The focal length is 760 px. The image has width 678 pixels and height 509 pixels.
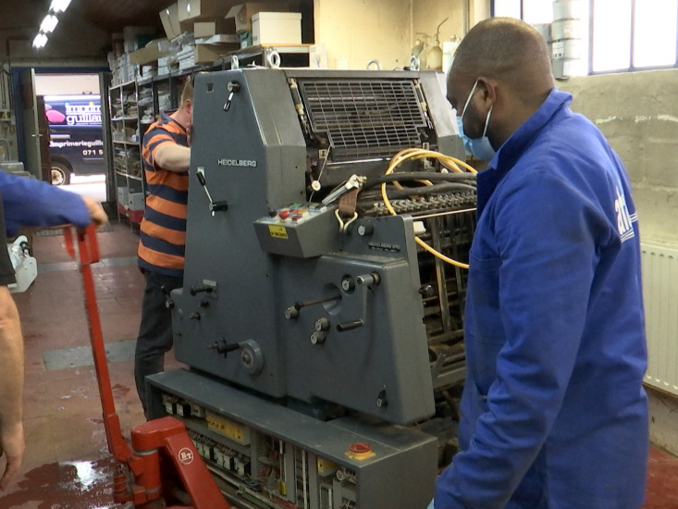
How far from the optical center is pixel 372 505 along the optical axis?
7.16 feet

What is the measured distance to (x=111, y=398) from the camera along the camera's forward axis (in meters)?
2.80

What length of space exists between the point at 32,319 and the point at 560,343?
5544mm

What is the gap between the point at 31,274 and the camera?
17.0ft

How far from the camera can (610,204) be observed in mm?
1304

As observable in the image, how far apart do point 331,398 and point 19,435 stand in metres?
1.02

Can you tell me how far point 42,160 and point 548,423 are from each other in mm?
11528

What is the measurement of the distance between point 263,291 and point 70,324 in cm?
375

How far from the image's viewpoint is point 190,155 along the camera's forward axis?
119 inches

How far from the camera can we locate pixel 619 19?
363cm

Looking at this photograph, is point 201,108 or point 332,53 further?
point 332,53

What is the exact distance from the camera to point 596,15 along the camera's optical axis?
12.2 ft

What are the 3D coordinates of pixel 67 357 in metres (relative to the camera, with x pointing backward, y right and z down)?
(-5.02, -1.79, 0.68)

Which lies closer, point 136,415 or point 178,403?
point 178,403

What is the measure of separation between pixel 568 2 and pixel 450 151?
1212mm

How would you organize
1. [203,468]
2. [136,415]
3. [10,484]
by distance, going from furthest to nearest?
[136,415], [10,484], [203,468]

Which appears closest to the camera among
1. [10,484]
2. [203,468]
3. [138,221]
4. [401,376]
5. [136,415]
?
[401,376]

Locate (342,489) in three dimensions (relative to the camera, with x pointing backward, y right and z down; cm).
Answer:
(-228, 1, 70)

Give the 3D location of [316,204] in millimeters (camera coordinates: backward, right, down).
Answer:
(-2429, -71, -160)

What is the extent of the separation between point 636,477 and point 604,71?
2776 mm

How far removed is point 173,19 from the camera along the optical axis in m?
7.71

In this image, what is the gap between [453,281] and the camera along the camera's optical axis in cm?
264

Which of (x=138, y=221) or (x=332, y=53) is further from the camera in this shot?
(x=138, y=221)
